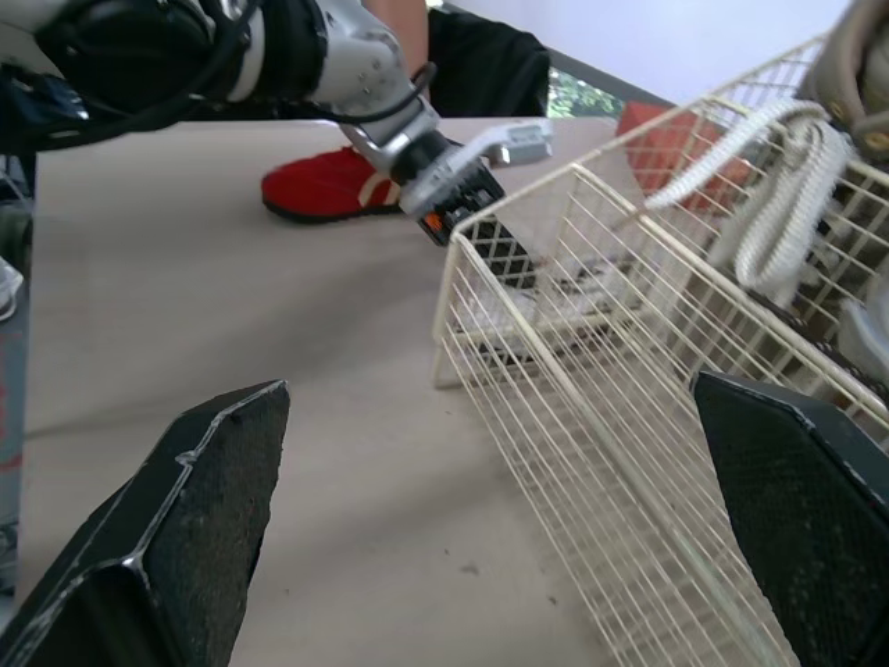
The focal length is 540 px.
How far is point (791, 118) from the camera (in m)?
0.213
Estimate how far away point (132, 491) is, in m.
0.063
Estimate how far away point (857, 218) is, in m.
0.216
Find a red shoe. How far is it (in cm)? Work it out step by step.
Pixel: (335, 186)
Edge pixels: (325, 153), (334, 222)
Apparent span = sqrt((334 - 325)^2 + (222 - 153)^2) = 70 px
True span ≈ 5.9 cm
Depth = focal length * true span / apparent span = 540 * 5.9 / 70 = 45.5 cm
